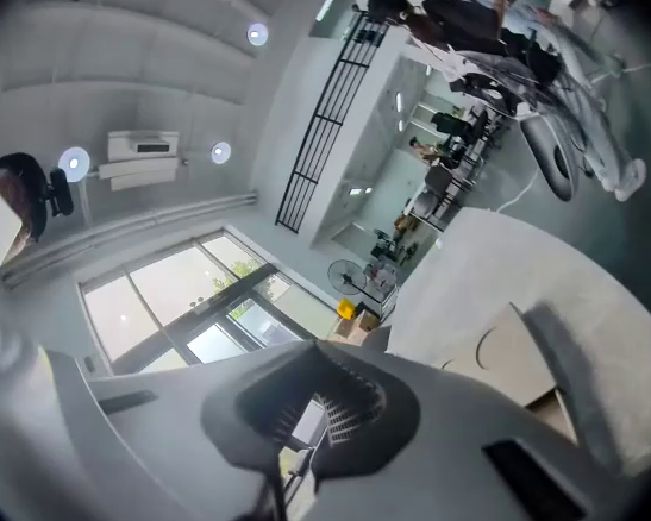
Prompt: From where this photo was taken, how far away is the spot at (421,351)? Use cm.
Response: About 49.5 cm

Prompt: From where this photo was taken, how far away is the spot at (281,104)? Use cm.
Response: About 368.2 cm

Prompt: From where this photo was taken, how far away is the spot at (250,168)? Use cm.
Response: About 478.4 cm

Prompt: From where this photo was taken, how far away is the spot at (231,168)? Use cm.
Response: About 484.1 cm

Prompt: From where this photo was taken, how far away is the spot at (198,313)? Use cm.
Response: About 244.7 cm

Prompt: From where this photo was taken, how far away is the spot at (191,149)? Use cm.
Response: About 350.3 cm

